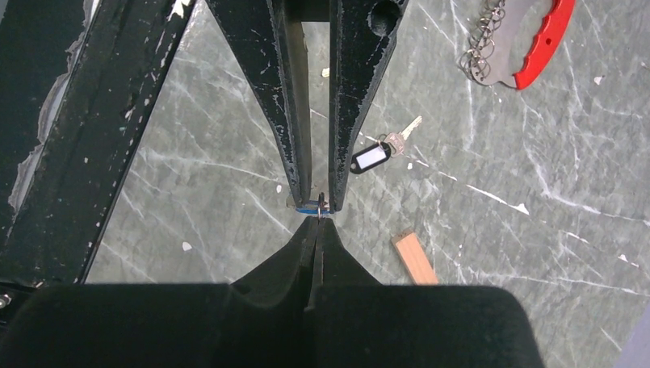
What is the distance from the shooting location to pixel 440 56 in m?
0.362

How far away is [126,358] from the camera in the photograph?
3.0cm

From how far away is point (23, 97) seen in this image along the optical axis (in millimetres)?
289

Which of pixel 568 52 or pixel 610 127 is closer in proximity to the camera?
pixel 568 52

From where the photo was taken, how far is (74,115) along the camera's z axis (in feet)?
0.990

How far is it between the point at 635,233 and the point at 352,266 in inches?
22.59

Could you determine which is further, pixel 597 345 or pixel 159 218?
pixel 597 345

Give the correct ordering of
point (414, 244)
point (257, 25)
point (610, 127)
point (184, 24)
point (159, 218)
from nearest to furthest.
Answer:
point (257, 25), point (184, 24), point (159, 218), point (414, 244), point (610, 127)

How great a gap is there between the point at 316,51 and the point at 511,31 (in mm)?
216

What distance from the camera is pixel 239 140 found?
0.337 metres

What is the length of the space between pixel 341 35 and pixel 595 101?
462 mm

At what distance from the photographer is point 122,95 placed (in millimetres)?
307

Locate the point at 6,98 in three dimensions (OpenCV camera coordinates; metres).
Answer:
(-0.259, -0.069, 0.287)

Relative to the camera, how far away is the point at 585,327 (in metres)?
0.488

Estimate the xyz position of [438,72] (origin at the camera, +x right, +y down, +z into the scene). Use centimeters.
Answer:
(11.9, -11.8, 36.5)

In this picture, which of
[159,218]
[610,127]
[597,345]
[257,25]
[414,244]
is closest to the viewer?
[257,25]

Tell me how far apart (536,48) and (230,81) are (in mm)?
329

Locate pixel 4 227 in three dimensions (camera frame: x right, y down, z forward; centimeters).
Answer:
(-27.7, 3.7, 30.6)

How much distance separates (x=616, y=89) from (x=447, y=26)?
244 millimetres

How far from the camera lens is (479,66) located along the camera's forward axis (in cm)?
37.0

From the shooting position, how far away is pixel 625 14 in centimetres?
39.9

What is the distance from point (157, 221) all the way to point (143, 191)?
0.031 metres

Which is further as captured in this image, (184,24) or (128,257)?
(128,257)
